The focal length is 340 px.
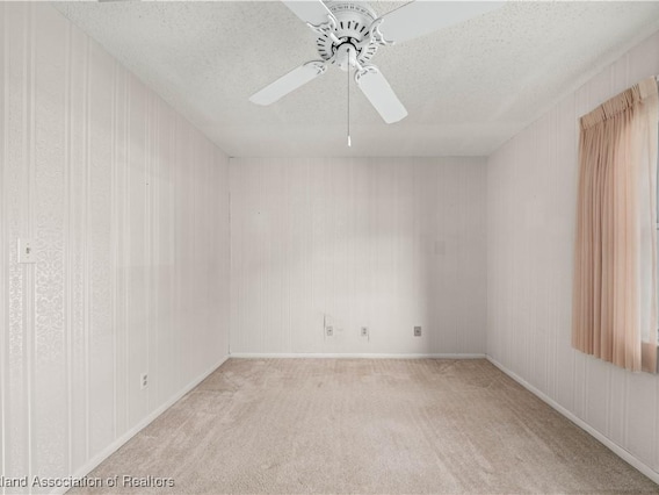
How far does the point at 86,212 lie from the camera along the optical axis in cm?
187

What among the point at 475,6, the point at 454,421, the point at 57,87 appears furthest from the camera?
the point at 454,421

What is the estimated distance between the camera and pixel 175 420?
2459 mm

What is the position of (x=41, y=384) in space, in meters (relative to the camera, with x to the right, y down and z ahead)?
(-1.31, 0.62, 1.58)

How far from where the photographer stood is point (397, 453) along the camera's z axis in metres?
2.02

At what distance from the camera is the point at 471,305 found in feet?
13.2

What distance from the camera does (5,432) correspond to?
4.65 ft

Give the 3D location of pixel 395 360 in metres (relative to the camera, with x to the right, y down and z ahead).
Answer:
(0.75, 1.29, 3.90)

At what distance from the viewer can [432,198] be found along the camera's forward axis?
4.04 meters

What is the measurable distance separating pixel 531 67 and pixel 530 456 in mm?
2345

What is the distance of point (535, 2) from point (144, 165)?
245 cm

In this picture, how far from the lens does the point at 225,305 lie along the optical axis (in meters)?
3.96

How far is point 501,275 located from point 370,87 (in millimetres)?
2795

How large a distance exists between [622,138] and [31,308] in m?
3.10

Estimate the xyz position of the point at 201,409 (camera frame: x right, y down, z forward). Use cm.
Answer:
(-97, 123, 263)

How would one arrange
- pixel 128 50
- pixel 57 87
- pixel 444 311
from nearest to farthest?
pixel 57 87, pixel 128 50, pixel 444 311

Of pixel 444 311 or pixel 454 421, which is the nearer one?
pixel 454 421

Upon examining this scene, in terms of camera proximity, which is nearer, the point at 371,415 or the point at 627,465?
the point at 627,465

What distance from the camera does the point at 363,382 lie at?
3187 millimetres

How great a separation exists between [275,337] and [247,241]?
1186 millimetres

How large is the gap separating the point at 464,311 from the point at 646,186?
249cm

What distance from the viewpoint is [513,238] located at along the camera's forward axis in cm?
337

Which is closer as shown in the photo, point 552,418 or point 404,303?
point 552,418
